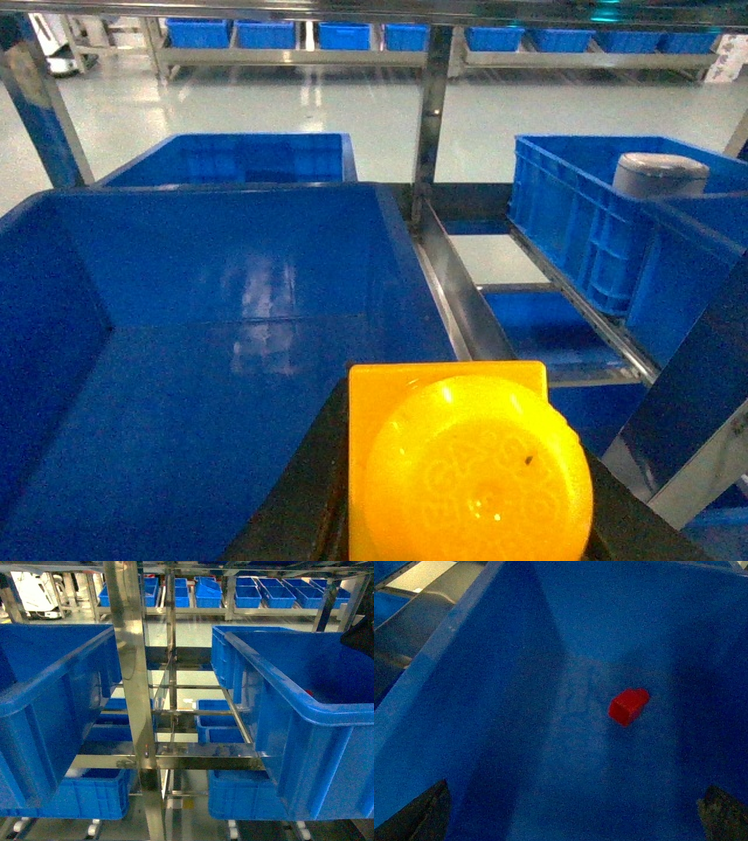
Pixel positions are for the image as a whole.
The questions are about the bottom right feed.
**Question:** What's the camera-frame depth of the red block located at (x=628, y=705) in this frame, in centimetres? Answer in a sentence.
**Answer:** Measured from the camera, the red block located at (x=628, y=705) is 40.1 centimetres away.

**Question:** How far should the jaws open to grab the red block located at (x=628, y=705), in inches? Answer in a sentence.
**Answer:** From the image, the width of the red block located at (x=628, y=705) is estimated at 2.4 inches.

